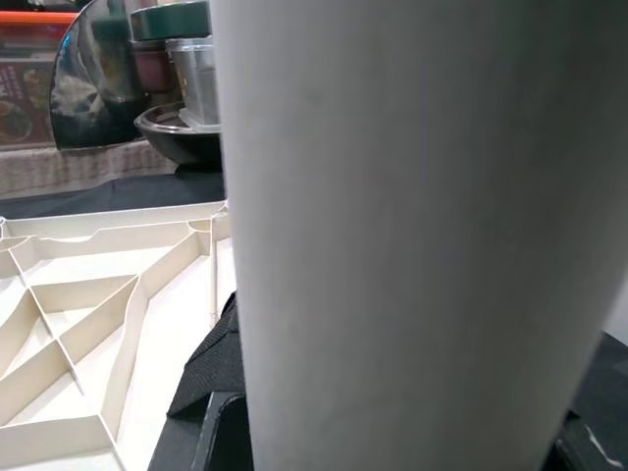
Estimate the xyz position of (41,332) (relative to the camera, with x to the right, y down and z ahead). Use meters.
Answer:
(-0.237, 0.089, 0.342)

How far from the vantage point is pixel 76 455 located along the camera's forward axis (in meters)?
0.255

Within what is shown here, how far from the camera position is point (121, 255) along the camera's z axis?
0.459 meters

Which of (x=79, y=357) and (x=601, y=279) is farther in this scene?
(x=79, y=357)

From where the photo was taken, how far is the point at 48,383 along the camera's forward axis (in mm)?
295

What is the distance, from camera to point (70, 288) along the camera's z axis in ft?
1.210

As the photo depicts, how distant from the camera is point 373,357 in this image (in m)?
0.052

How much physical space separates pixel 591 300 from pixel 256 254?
4.3cm

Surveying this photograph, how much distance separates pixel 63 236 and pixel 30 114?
19.75 inches

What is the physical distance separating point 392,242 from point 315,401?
2.7 centimetres

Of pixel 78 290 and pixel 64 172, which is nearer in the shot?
pixel 78 290

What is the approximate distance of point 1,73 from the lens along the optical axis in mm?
771

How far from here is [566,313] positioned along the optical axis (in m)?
0.049

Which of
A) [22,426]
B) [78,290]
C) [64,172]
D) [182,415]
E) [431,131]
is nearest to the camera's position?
[431,131]

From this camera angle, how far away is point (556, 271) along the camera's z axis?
1.80 inches

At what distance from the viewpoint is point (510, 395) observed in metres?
0.054

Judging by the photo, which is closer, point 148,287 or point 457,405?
point 457,405

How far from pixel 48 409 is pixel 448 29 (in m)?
0.342

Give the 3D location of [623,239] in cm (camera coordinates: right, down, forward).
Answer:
(3.7, 0.1, 4.7)

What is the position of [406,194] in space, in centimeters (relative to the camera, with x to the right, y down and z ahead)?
(1.0, -0.4, 4.3)

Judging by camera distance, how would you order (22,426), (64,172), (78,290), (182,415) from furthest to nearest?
(64,172)
(78,290)
(22,426)
(182,415)

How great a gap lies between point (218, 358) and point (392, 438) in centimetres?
3.4

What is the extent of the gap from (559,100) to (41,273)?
501 mm
